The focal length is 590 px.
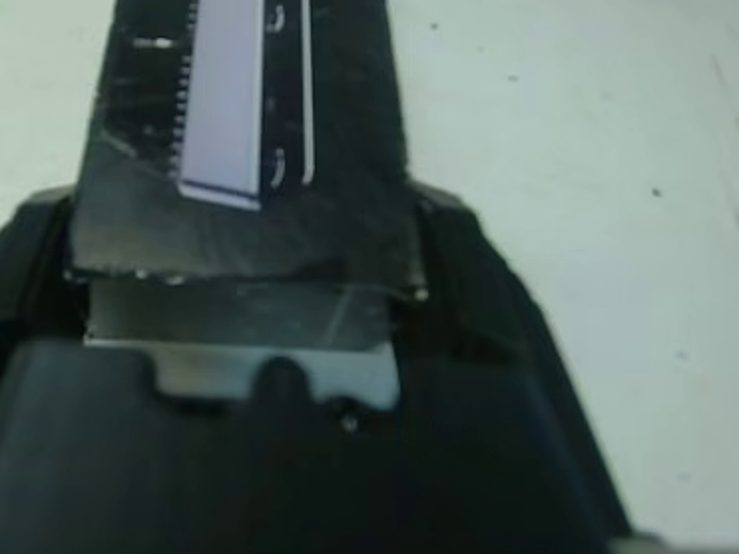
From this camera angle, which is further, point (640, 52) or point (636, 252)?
point (640, 52)

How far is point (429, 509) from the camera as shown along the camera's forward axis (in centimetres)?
5.1

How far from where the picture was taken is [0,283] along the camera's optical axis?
0.07 meters

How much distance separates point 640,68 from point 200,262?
224mm

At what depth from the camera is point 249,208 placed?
0.09 metres

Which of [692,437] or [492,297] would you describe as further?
[692,437]

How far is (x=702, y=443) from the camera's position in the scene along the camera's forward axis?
0.19m

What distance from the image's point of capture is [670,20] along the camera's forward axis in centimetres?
27.2

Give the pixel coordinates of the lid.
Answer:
(240, 68)

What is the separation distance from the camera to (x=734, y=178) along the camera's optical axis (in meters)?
0.24

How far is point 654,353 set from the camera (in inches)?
7.71

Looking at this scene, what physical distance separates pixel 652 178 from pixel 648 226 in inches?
0.83

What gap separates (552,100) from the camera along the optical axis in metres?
0.22

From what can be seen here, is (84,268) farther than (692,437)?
No

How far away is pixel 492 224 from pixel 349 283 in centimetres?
11.1

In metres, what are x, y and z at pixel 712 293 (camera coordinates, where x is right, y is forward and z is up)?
(0.106, 0.216, -0.005)

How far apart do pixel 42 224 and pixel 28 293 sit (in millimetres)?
16

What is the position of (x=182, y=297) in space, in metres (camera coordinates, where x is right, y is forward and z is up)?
(-0.028, 0.086, -0.003)
